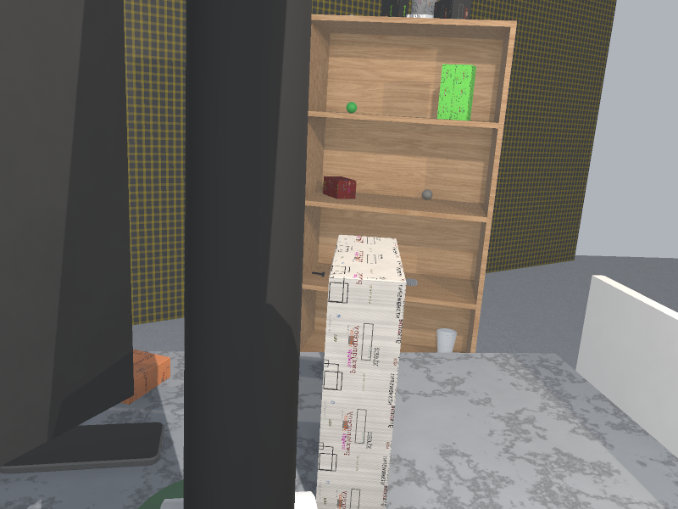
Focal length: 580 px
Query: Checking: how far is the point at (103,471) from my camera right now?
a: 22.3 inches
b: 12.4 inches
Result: a
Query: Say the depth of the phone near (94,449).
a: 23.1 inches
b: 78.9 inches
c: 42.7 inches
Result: a
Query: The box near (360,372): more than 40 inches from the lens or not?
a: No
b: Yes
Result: a
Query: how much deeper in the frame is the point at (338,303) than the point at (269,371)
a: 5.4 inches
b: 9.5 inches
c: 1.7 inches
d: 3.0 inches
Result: b
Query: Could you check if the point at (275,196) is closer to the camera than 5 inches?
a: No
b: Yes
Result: a
